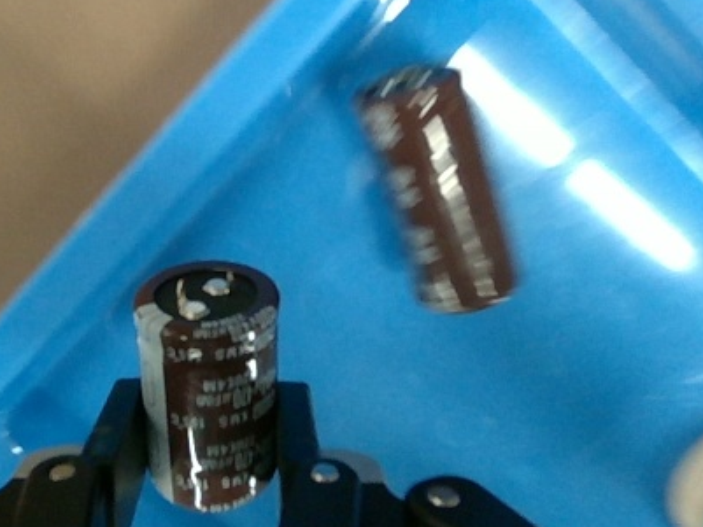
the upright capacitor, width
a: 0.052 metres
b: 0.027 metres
b
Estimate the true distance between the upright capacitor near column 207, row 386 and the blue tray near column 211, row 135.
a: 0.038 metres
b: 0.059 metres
b
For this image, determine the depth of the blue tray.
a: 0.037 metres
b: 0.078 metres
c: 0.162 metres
c
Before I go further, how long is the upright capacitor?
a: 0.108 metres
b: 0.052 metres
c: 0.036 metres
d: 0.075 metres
b
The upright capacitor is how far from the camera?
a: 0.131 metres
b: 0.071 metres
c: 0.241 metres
a
